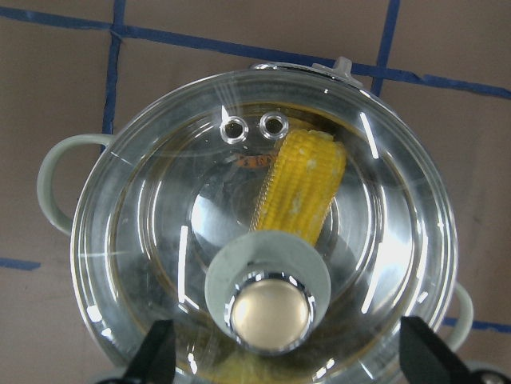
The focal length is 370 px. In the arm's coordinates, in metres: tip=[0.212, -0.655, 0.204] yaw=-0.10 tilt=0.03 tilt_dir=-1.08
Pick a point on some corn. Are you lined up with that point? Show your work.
Corn: at (306, 174)
Going straight down, the gripper lands at: (281, 309)
Offset right in the image: about 0.026 m
Offset up in the image: about 0.055 m
Image right, in the arm's axes = (cos(yaw), sin(yaw)) = (cos(-0.10), sin(-0.10)) = (0.995, -0.100)
Image up, in the arm's axes = (-sin(yaw), cos(yaw)) = (0.100, 0.995)
Move = offset right * image right + offset up * image up = 0.026 * (0.995, -0.100) + 0.055 * (0.100, 0.995) = (0.031, 0.052) m
New position = tip + move = (0.212, -0.655) + (0.031, 0.052) = (0.243, -0.603) m
Length of the move = sqrt(0.031^2 + 0.052^2) = 0.061 m
Lined up (within 0.02 m)? 0.061 >= 0.02, so no
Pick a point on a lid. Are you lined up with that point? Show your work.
Lid: at (181, 184)
Going straight down, the gripper lands at: (281, 309)
Offset right in the image: about -0.071 m
Offset up in the image: about 0.045 m
Image right, in the arm's axes = (cos(yaw), sin(yaw)) = (cos(-0.10), sin(-0.10)) = (0.995, -0.100)
Image up, in the arm's axes = (-sin(yaw), cos(yaw)) = (0.100, 0.995)
Move = offset right * image right + offset up * image up = -0.071 * (0.995, -0.100) + 0.045 * (0.100, 0.995) = (-0.066, 0.052) m
New position = tip + move = (0.212, -0.655) + (-0.066, 0.052) = (0.146, -0.603) m
Length of the move = sqrt((-0.066)^2 + 0.052^2) = 0.084 m
Lined up (within 0.02 m)? 0.084 >= 0.02, so no
